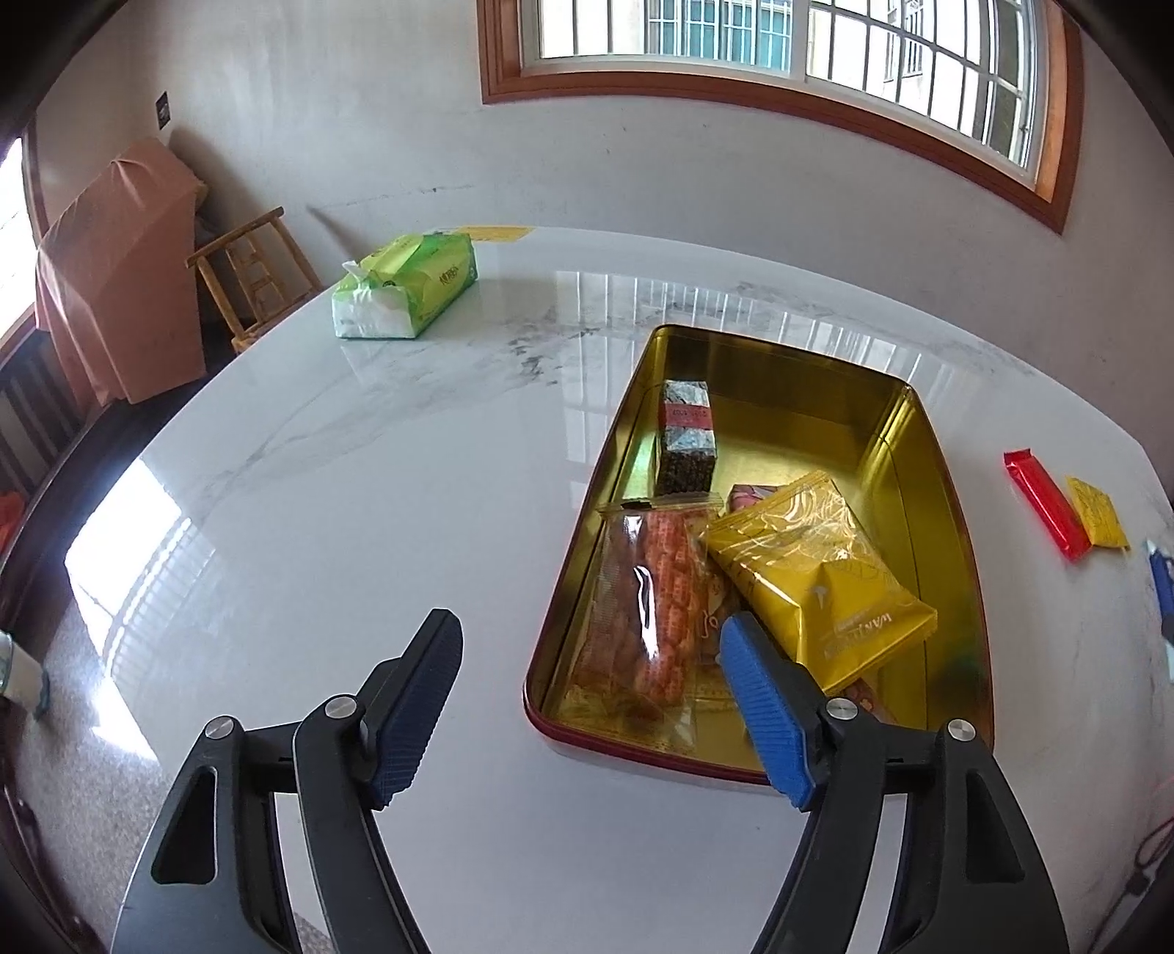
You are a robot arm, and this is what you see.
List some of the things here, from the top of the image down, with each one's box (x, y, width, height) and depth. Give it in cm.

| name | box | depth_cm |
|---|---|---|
| wooden chair | [186, 207, 138, 147] | 116.4 |
| green tissue pack | [332, 233, 145, 105] | 32.8 |
| yellow snack packet | [703, 471, 234, 222] | 16.1 |
| red snack wrapper | [572, 496, 147, 222] | 14.6 |

